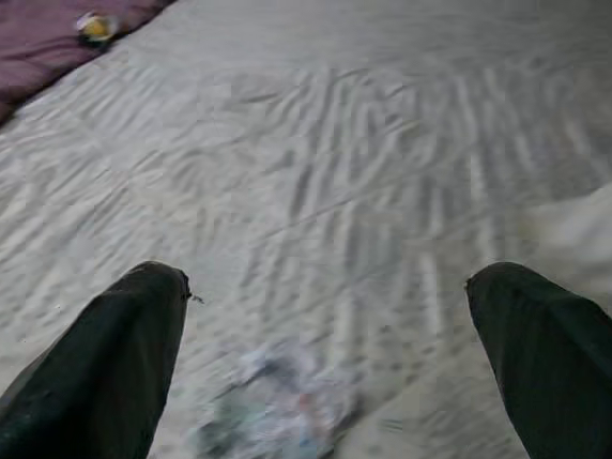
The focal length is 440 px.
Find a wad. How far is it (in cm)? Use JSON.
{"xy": [277, 412], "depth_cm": 27.3}
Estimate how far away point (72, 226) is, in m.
0.456
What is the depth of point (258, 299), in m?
0.371
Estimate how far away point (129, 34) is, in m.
0.886
